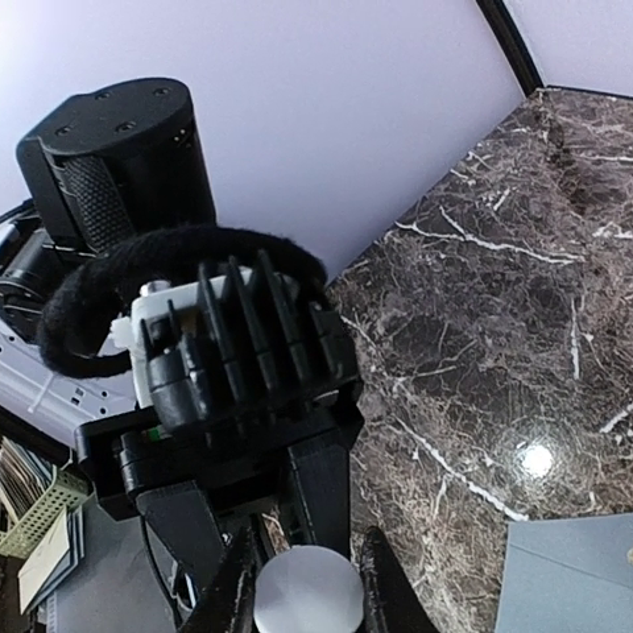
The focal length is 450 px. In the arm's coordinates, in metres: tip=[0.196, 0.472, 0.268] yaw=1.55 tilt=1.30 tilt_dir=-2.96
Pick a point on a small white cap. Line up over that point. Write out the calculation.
Small white cap: pixel (310, 592)
Spot straight below the gripper: (307, 547)
Offset right in the image ~ 0.003 m
Offset up in the image ~ -0.012 m
Image right, in the arm's axes = (cos(yaw), sin(yaw)) = (cos(1.55), sin(1.55)) = (0.021, 1.000)
Image up, in the arm's axes = (-sin(yaw), cos(yaw)) = (-1.000, 0.021)
Move = offset right * image right + offset up * image up = 0.003 * (0.021, 1.000) + (-0.012) * (-1.000, 0.021) = (0.012, 0.003) m
New position = tip + move = (0.196, 0.472) + (0.012, 0.003) = (0.208, 0.475) m
Distance to move = sqrt(0.012**2 + 0.003**2) = 0.012 m
Lined up before moving (within 0.02 m)? 0.012 < 0.02, so yes
